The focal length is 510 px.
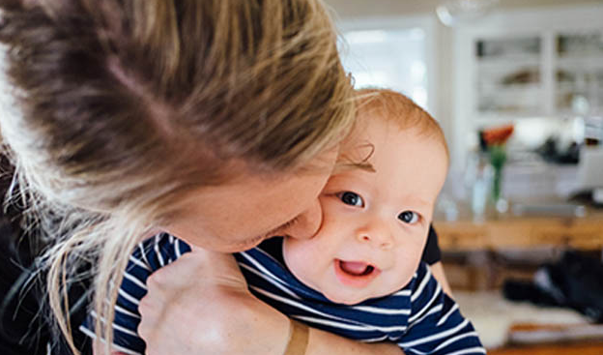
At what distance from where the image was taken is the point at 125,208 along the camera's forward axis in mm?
472

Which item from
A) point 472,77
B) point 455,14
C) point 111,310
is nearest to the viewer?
point 111,310

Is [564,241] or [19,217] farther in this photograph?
[564,241]

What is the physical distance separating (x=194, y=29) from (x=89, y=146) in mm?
129

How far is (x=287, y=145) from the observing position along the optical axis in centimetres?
45

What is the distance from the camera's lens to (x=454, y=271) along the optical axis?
2919 mm

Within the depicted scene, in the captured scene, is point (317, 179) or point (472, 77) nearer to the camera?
point (317, 179)

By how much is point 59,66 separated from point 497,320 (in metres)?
2.12

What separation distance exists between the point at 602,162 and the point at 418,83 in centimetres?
428

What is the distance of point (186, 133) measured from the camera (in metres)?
0.42

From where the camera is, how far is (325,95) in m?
0.47

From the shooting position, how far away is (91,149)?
16.3 inches

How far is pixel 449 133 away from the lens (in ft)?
18.7

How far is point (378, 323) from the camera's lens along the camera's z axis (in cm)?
78

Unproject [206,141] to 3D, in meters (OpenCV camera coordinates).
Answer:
(-0.08, -0.03, 0.43)

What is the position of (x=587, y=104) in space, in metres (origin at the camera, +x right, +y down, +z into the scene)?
(3.14, -0.80, 5.56)

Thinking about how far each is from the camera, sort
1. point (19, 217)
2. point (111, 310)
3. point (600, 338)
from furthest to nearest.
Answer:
point (600, 338) → point (19, 217) → point (111, 310)

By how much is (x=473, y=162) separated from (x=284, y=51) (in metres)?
4.63

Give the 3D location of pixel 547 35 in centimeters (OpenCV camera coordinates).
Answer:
(270, -156, 557)

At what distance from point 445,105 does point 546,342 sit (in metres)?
3.93

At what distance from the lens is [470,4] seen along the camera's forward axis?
10.7ft

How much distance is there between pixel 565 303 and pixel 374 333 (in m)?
1.80
